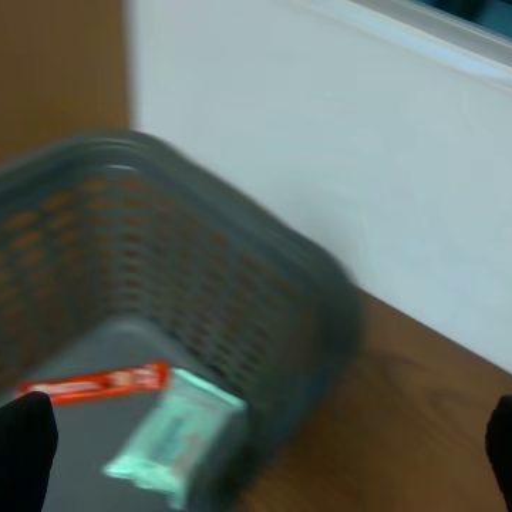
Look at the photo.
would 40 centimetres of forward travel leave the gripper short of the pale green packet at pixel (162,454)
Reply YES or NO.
NO.
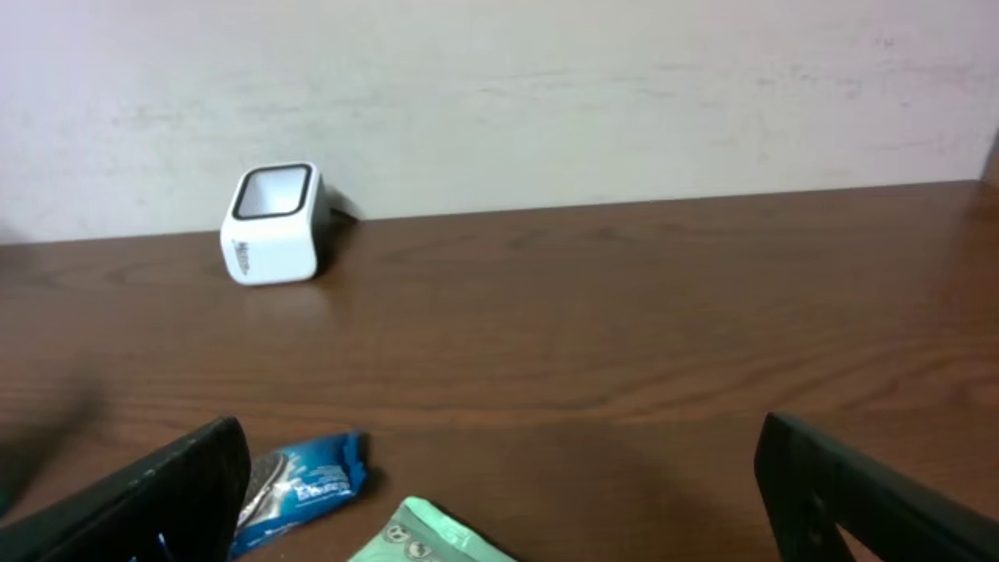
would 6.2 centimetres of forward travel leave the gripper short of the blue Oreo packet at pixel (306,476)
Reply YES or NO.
YES.
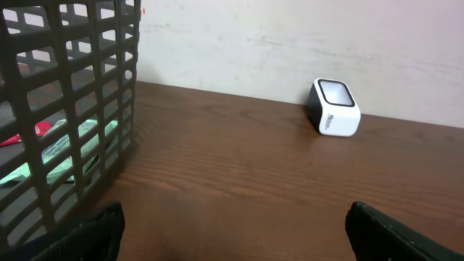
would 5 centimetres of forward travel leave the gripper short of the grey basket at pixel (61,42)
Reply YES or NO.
YES.
